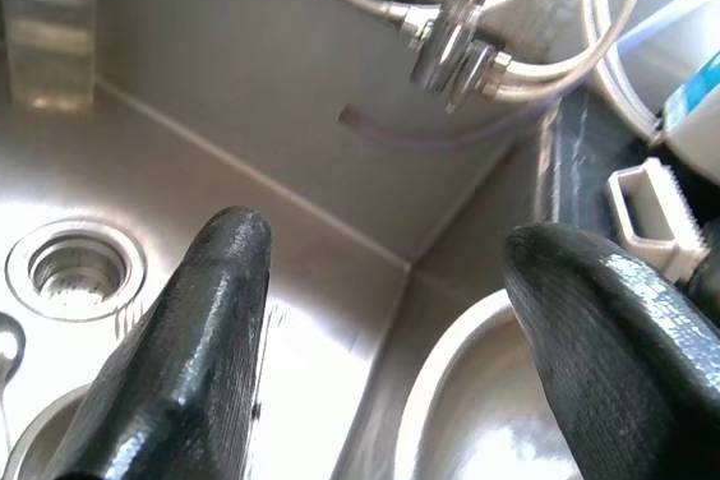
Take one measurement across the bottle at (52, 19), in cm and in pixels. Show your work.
Actual size ≈ 7.8 cm
Opposite edges: (5, 19), (95, 19)
Size in pixels = 95 - 5 = 90 px
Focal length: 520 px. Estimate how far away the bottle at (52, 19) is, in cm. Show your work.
Depth = focal length · actual size / size in pixels = 520 · 7.8 / 90 = 45.1 cm
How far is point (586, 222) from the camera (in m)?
0.284
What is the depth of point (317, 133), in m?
0.498
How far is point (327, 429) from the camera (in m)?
0.405
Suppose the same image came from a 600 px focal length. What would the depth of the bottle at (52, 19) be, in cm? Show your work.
Depth = focal length · actual size / size in pixels = 600 · 7.8 / 90 = 52.0 cm
